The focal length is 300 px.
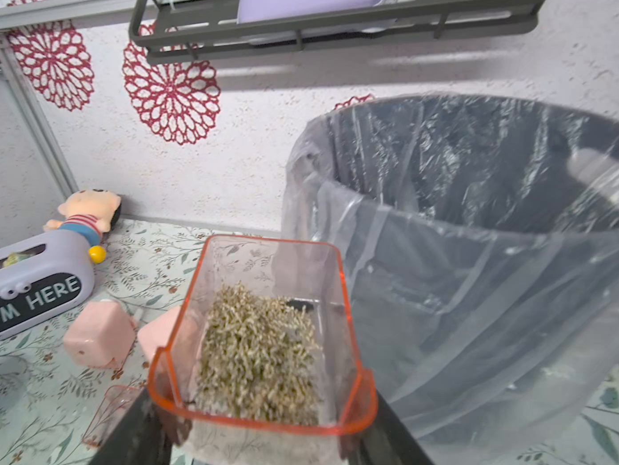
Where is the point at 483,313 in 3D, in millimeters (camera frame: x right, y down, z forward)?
(91, 40, 181)

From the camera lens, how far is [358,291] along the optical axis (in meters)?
0.212

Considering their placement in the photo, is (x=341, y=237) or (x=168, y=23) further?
(x=168, y=23)

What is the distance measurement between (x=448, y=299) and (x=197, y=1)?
1.619 ft

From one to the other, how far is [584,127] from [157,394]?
0.324 m

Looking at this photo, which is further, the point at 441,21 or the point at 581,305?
the point at 441,21

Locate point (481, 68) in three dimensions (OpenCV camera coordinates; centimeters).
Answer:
(23.2, -21.2, 45.2)

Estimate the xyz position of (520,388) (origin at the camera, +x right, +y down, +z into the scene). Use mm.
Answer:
(131, 93, 221)

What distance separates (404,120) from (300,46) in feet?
0.513

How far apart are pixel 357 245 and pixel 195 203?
571 mm

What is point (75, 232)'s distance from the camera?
1.633 feet

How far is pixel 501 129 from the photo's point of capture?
0.301 m

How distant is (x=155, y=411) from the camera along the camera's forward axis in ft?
0.197

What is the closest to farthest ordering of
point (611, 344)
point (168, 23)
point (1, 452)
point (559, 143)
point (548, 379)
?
point (611, 344) < point (548, 379) < point (559, 143) < point (1, 452) < point (168, 23)

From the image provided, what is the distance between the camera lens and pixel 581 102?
1.505 ft

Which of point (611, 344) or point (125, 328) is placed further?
point (125, 328)

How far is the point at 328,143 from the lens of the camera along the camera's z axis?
280mm

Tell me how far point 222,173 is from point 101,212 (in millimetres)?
283

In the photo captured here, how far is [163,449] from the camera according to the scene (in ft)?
0.213

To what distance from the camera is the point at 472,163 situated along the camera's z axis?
319 millimetres

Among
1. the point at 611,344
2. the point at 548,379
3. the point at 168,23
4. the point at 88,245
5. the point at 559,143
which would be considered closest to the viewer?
the point at 611,344

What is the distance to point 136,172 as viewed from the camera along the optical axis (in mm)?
650
